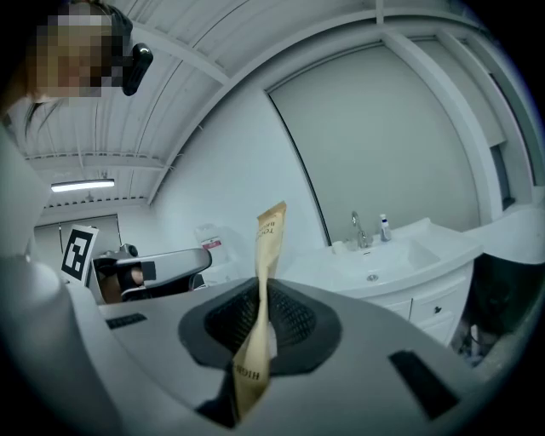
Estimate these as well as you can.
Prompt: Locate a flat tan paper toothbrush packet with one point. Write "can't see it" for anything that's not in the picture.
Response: (271,235)

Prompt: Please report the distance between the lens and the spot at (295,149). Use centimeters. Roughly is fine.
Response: 101 centimetres

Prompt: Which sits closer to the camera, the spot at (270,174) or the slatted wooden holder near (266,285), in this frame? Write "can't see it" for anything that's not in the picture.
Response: can't see it

